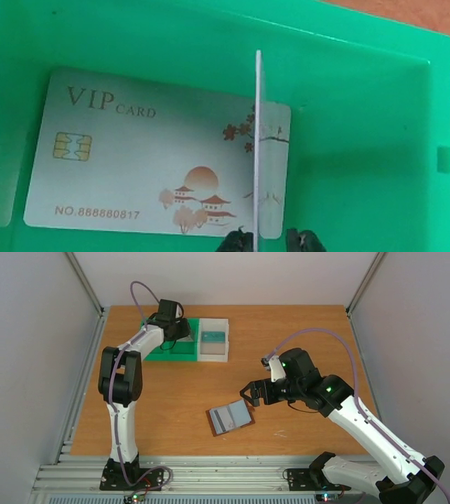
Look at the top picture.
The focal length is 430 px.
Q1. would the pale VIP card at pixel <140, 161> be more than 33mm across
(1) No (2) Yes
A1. (2) Yes

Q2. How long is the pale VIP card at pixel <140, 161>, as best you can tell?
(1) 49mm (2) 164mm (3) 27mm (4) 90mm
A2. (4) 90mm

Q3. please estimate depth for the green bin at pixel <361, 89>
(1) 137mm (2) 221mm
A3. (1) 137mm

